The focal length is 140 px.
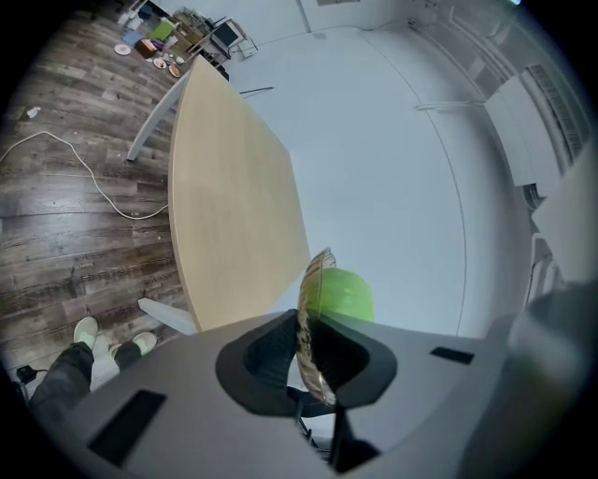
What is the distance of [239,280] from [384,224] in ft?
3.453

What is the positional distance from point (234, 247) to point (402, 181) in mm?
1213

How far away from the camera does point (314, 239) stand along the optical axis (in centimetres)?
115.3

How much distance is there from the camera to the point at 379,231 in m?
1.002

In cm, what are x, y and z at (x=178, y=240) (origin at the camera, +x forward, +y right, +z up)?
(22.6, -23.5, -0.1)

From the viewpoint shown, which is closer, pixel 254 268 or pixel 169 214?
pixel 169 214

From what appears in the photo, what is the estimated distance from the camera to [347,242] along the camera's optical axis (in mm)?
1081

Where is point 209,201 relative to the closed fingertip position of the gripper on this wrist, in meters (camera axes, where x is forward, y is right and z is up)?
(0.206, -0.235, 0.151)

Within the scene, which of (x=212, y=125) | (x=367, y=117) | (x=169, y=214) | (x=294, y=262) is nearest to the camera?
(x=169, y=214)

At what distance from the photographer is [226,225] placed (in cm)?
36.2

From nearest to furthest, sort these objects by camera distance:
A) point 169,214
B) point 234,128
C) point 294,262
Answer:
point 169,214 → point 234,128 → point 294,262

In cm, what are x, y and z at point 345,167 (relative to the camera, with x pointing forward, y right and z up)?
(102.2, 36.3, 57.5)

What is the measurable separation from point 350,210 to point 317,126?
0.806 meters

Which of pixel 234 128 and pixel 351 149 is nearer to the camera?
pixel 234 128

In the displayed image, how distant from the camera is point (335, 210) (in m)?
1.080

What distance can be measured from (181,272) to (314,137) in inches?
51.82

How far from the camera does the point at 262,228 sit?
0.543 m

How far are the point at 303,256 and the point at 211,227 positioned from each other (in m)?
0.730

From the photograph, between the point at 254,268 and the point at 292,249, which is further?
the point at 292,249

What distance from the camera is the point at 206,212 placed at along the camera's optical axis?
0.996 feet

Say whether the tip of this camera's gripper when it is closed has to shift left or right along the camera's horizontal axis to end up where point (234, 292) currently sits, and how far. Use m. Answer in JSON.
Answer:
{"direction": "left", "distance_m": 0.180}

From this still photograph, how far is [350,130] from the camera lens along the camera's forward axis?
0.966 m

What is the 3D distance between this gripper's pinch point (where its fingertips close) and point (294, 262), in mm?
709

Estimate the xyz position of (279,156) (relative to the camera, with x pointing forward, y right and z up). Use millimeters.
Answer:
(890, -136, 579)

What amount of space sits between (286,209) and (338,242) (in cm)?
51.6

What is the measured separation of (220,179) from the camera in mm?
357

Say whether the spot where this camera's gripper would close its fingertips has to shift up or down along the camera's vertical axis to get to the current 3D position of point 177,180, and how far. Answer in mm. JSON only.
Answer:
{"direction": "up", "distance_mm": 180}
